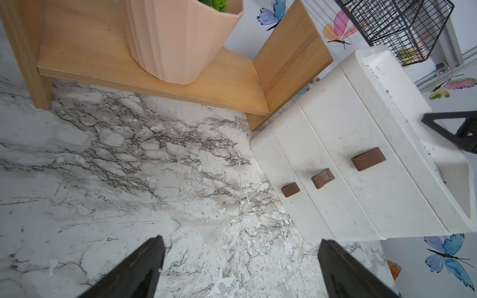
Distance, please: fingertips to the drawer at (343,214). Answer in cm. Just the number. 24.8
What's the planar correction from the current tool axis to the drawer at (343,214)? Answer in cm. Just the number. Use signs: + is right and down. (16.7, 12.0)
